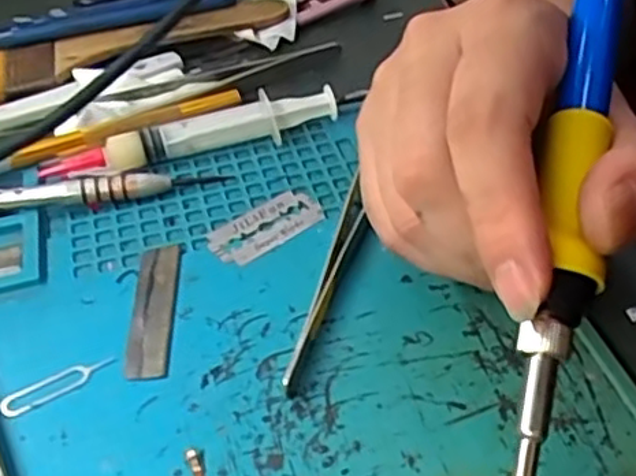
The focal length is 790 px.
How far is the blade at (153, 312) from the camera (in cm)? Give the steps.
Edge pixels: (160, 247), (144, 380)
Real size ≈ 4.3 cm
Apparent size = √((160 - 144)² + (380 - 247)²) = 134 px
Distance = focal length · real size / apparent size = 790 · 4.3 / 134 = 25.4 cm
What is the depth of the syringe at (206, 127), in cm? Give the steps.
Edge pixels: (103, 148), (337, 106)
Real size ≈ 9.4 cm
Apparent size = √((337 - 103)² + (148 - 106)²) = 238 px
Distance = focal length · real size / apparent size = 790 · 9.4 / 238 = 31.2 cm
